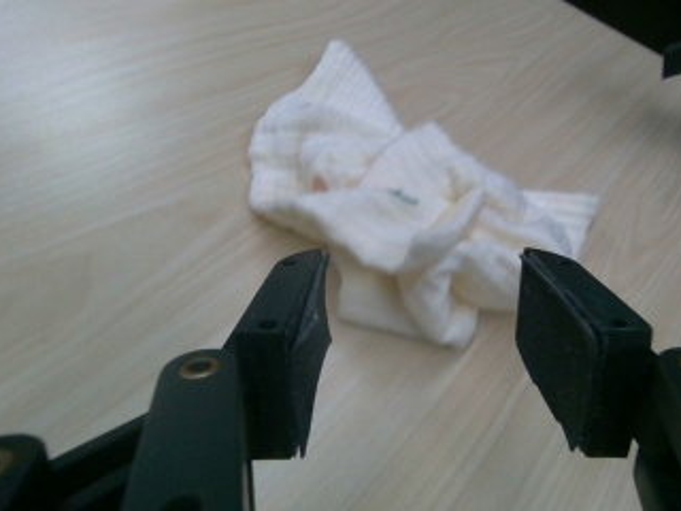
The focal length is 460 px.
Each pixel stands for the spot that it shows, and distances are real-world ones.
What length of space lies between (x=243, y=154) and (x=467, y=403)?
0.565 ft

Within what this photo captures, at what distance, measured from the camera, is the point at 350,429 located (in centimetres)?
17.7

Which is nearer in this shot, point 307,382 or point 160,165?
point 307,382

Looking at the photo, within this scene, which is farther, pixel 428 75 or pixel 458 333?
pixel 428 75

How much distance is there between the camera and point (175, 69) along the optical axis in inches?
11.53

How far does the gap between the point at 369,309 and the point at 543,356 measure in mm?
122

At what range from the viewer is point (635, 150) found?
341mm

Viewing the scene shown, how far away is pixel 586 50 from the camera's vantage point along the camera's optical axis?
0.44 meters

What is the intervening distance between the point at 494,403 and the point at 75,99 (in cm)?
26.4

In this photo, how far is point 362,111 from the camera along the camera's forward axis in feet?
0.93

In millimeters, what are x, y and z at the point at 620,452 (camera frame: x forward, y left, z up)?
(71, -45, -32)

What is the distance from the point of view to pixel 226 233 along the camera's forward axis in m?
0.22

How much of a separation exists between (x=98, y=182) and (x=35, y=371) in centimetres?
9.5

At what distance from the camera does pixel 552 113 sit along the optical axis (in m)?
0.35

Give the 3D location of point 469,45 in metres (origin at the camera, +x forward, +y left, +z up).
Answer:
(0.393, -0.112, 0.183)

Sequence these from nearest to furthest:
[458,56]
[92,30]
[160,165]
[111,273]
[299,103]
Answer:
[111,273]
[160,165]
[299,103]
[92,30]
[458,56]

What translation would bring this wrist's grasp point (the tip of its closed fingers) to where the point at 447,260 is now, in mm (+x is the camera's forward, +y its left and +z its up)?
(78, -26, 5)

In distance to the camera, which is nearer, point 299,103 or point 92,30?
point 299,103

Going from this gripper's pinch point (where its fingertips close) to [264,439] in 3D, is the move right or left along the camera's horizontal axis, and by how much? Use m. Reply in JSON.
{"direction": "left", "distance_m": 0.031}

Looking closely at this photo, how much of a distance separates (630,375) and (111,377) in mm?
169

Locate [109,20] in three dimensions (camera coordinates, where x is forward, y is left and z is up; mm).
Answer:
(312, 149, 153)

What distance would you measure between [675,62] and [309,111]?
282 mm

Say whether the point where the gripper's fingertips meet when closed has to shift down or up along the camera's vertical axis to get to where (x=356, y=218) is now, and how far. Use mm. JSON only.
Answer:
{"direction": "up", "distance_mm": 24}

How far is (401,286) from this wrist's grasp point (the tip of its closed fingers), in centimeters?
8.7

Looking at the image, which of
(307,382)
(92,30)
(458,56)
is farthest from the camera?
(458,56)

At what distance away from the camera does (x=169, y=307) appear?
0.640ft

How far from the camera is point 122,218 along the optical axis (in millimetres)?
218
